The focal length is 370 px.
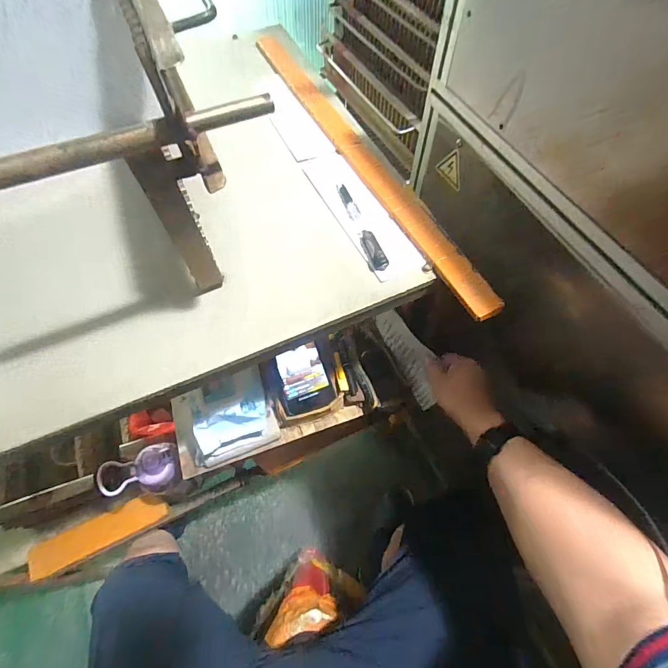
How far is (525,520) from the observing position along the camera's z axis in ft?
1.149

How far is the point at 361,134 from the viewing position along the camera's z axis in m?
0.511

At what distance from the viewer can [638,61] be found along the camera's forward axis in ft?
0.795

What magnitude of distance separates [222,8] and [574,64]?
2.376ft

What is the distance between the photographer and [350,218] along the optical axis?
0.439 m

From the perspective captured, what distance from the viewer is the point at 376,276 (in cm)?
39.9

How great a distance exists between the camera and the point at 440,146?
1.511ft

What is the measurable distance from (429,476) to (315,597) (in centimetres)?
50.6

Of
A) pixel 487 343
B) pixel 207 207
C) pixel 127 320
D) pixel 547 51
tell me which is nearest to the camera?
pixel 547 51

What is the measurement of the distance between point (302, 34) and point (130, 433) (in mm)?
884

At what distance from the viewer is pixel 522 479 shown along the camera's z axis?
1.198 ft

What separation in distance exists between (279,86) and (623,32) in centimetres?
47.1

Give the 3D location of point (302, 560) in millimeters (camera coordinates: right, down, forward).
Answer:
(-71, 520, 852)

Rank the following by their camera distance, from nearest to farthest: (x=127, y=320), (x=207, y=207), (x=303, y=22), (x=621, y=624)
(x=621, y=624)
(x=127, y=320)
(x=207, y=207)
(x=303, y=22)

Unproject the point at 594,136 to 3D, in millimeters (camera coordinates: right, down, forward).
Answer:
(201, -153, 286)

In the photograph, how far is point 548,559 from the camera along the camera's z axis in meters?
0.319

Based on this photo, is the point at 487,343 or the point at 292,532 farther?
the point at 292,532

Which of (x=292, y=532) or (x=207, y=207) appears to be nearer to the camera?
(x=207, y=207)

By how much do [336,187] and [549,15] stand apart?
251 millimetres

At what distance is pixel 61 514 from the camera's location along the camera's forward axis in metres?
0.769

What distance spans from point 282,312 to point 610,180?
0.303 metres

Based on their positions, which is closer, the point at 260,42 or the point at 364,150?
the point at 364,150

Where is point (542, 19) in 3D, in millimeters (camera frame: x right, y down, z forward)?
(162, -244, 288)
